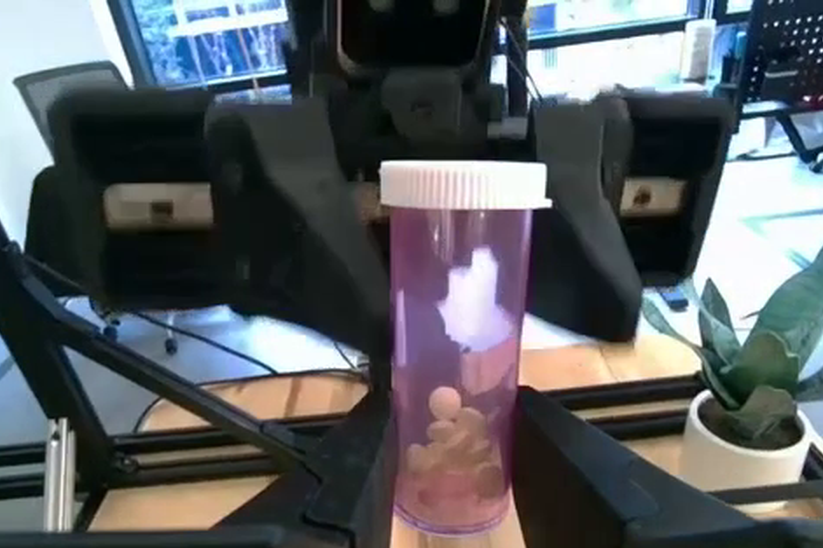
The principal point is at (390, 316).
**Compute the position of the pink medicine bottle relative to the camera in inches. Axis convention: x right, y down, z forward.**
(0.3, -0.6, 3.2)

